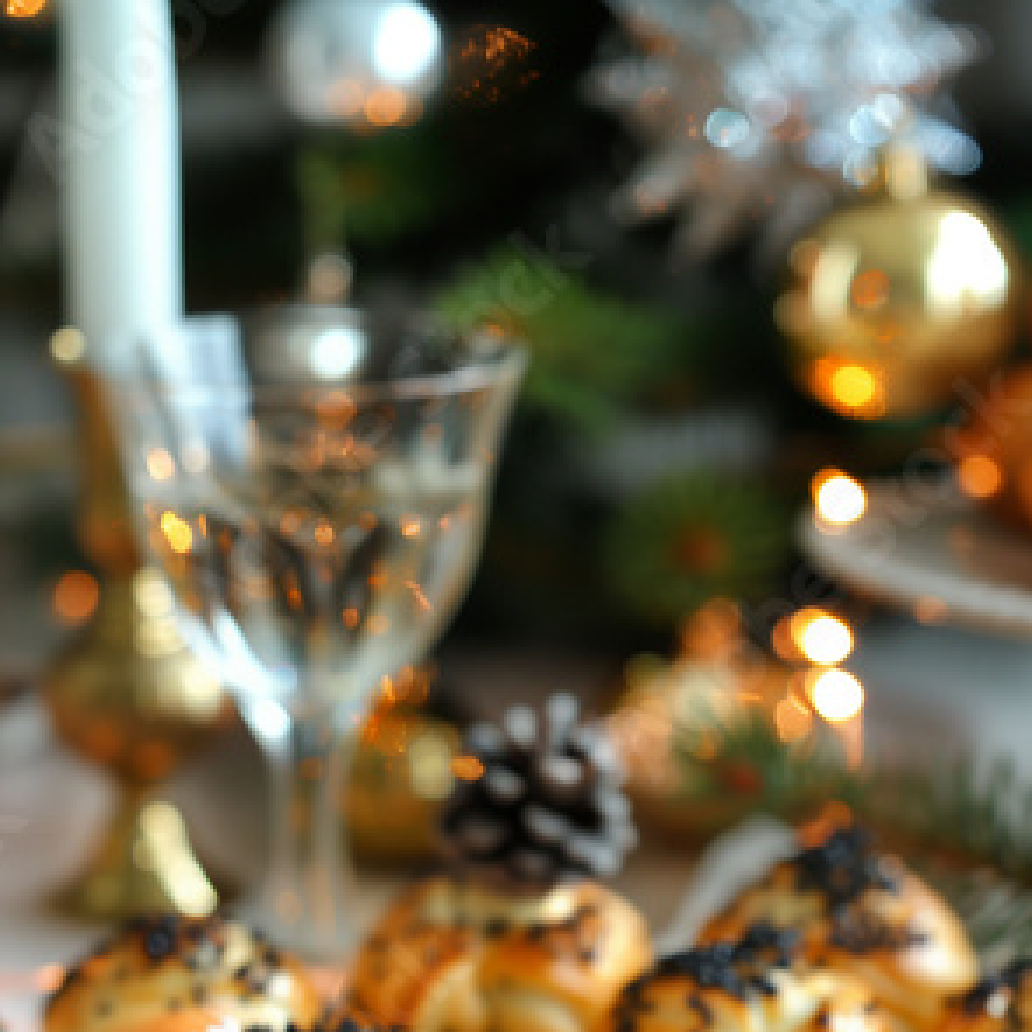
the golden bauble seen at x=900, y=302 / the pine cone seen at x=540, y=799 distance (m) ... 0.207
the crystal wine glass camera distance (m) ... 0.833
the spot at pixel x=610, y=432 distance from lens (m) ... 1.029
